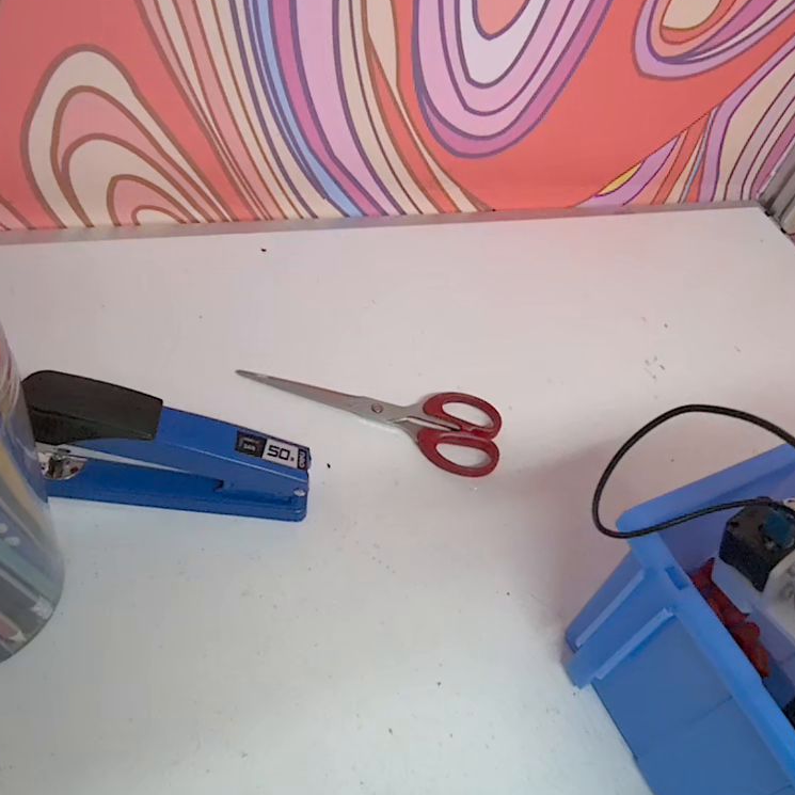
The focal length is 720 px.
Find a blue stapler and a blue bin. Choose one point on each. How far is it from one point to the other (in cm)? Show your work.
Blue stapler: pixel (127, 450), depth ~ 36.7 cm
Blue bin: pixel (717, 748), depth ~ 33.7 cm
Difference across the image ~ 31.9 cm
Depth difference = 36.7 - 33.7 = 3.0 cm
Total distance = sqrt(difference across the image**2 + depth difference**2) = sqrt(31.9**2 + 3.0**2) = 32.0 cm
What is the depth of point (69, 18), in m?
0.43
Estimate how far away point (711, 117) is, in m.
0.74
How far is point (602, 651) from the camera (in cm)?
38.0
